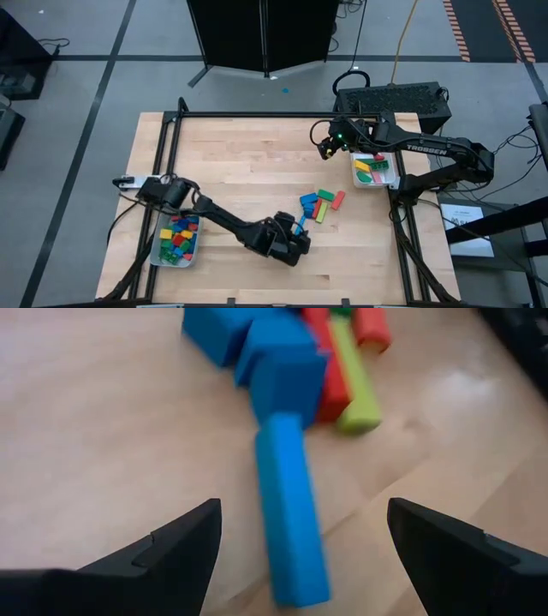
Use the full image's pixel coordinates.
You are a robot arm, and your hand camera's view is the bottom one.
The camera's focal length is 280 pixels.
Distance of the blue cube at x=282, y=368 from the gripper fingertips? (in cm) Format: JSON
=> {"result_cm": 6.3}
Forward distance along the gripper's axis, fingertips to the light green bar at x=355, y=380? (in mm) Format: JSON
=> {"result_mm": 72}
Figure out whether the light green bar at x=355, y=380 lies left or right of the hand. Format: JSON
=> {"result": "right"}
